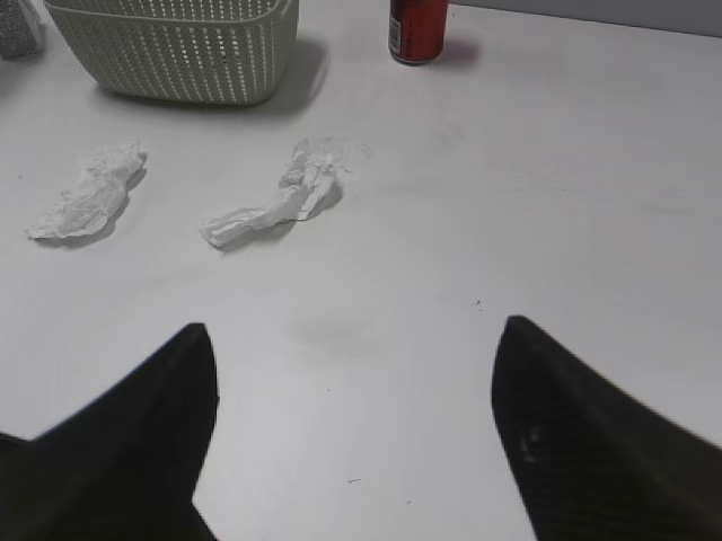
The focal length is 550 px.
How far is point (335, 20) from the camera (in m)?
0.618
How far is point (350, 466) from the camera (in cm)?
31.4
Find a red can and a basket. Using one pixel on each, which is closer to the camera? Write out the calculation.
Red can: pixel (417, 30), depth ≈ 53.5 cm
Basket: pixel (194, 51), depth ≈ 46.4 cm
Comparison: 46.4 < 53.5
Answer: basket
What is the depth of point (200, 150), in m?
0.484
